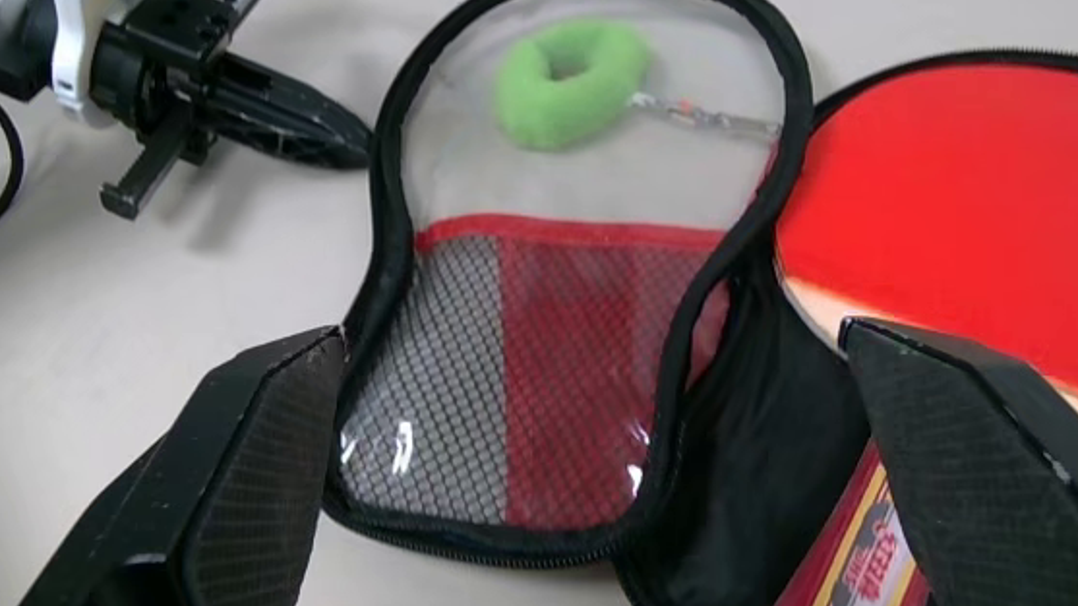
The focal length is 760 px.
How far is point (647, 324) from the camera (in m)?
0.263
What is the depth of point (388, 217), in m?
0.306
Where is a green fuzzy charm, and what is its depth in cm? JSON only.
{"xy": [568, 80], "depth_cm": 34.1}
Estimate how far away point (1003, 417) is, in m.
0.071
